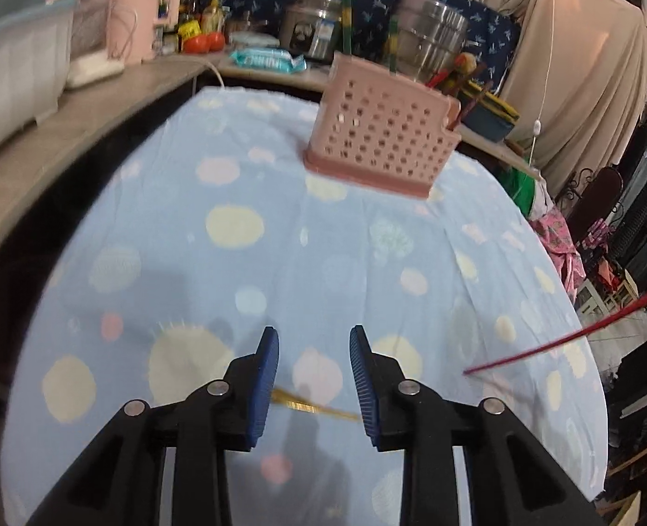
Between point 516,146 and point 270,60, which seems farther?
point 516,146

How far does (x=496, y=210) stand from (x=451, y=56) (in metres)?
0.652

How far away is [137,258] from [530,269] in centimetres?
49.3

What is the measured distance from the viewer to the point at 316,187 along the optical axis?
31.3cm

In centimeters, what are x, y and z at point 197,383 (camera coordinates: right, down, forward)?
(-7.6, 7.4, 15.3)

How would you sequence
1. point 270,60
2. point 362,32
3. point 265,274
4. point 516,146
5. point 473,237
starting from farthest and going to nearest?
point 362,32
point 516,146
point 270,60
point 473,237
point 265,274

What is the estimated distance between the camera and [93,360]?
5.27 inches

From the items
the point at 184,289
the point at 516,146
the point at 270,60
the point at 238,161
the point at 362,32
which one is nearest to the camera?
the point at 184,289

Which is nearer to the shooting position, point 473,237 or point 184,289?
point 184,289

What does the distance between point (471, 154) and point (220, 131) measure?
81.6 cm

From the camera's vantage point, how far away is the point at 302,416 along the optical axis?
0.160 metres

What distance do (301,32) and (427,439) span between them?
101.9 centimetres

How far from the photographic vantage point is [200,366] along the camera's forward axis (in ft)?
0.525

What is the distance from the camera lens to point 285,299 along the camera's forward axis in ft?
0.698

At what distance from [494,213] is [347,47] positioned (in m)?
0.369

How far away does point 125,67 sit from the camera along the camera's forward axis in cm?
40.3

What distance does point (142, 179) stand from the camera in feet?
0.814

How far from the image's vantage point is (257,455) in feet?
0.447

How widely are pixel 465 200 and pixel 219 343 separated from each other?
0.425 m

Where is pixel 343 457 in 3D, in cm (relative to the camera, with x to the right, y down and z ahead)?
(1.4, 12.1, 14.8)

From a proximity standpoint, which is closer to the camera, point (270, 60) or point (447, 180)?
point (447, 180)

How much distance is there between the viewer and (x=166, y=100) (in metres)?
0.395

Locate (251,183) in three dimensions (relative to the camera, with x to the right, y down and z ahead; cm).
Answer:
(-7.6, -8.4, 28.7)
